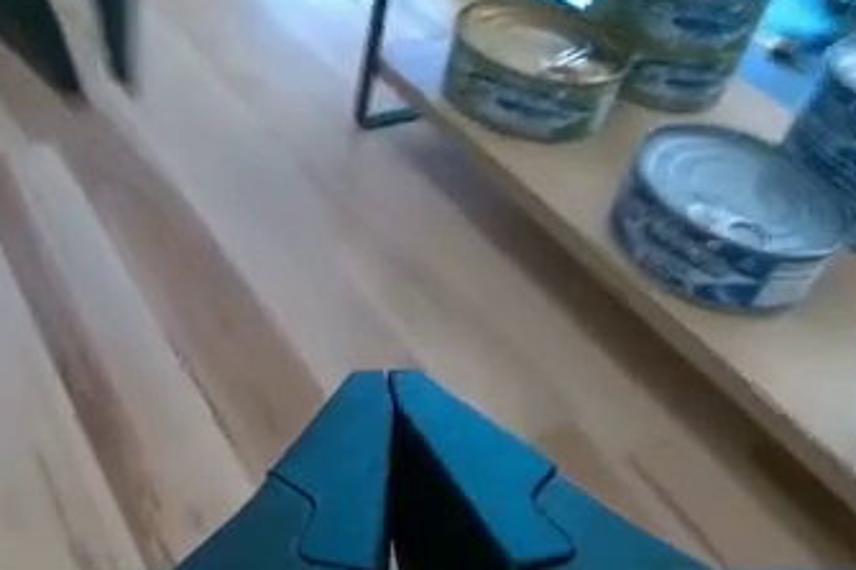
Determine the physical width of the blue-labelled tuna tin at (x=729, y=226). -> 3.0 inches.
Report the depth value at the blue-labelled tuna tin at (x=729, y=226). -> 12.0 inches.
